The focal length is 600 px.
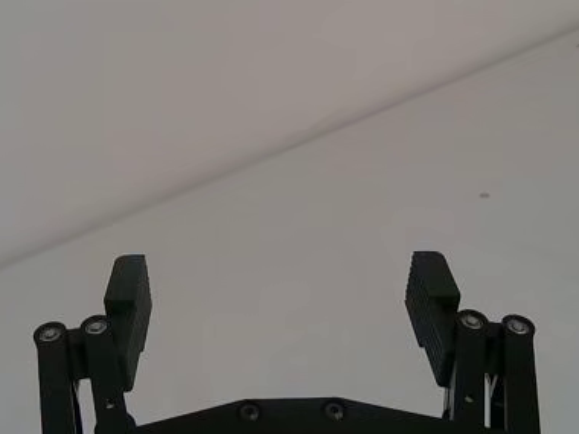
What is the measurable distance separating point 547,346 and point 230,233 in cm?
21.9

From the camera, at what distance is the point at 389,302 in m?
0.348

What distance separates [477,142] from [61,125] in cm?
32.6

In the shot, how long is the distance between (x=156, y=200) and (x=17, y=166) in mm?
111

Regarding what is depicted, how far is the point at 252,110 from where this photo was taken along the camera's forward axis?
0.520 metres

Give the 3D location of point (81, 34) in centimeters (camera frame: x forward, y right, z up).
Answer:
(42.4, -15.1, 13.3)

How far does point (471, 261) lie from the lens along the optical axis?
36.8cm

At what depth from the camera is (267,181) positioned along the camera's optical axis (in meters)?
0.490

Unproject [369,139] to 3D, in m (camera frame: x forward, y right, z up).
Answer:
(0.534, 0.070, 0.069)

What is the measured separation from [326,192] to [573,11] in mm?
338

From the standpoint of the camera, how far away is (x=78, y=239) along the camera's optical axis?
1.549 feet

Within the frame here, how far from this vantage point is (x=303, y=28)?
51.1cm

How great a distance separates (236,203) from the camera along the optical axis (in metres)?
0.466

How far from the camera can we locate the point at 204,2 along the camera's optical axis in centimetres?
46.4

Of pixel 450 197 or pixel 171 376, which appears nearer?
pixel 171 376

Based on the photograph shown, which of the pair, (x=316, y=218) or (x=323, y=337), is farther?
(x=316, y=218)

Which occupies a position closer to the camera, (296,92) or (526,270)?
(526,270)

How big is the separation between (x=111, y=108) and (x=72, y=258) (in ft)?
0.391

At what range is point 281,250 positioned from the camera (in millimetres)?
406

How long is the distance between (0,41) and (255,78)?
20.3cm

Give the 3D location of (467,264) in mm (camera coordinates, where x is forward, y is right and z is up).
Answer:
(367, 106, -28)
